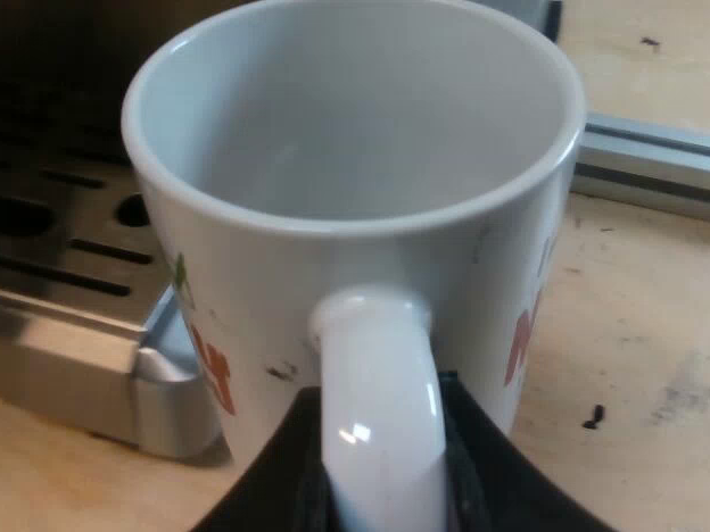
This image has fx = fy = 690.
### What distance is there between the mug @ [255, 321] and point [589, 407], in cm?
20.0 cm

### Tell me the distance from the viewpoint to the drip tray @ [79, 349]. Report lengths in cm.
23.7 cm

### What depth does the camera see the mug @ [255, 321] at, in cm?
12.0 cm

### closest to cam between point [559, 437] and point [333, 478]?
Point [333, 478]

### What is the distance between the camera and point [120, 38], in cm?
29.8 cm

